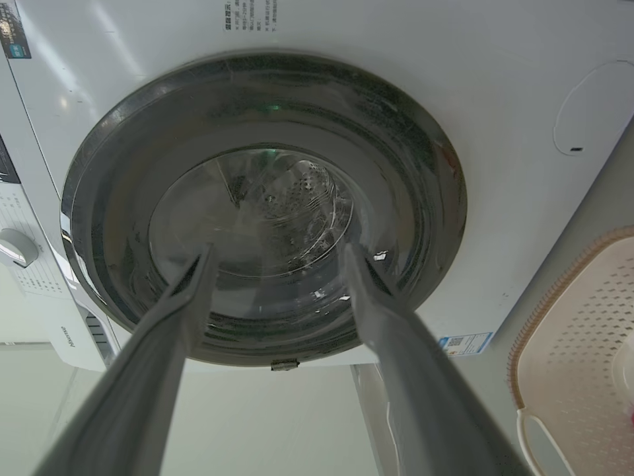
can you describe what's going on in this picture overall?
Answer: a gripper with two grey fingers is in front of a white front-loading washing machine, which looks tilted in the frame. its round door has a dark shiny rim and a see-through window showing the metal drum. a pale basket with holes in it sits off to the right.
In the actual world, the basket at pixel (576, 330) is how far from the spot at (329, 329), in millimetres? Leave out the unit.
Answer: 323
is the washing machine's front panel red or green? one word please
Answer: white
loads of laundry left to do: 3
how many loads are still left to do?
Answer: 3 loads
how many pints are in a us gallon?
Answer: 8 pints
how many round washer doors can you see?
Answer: just one
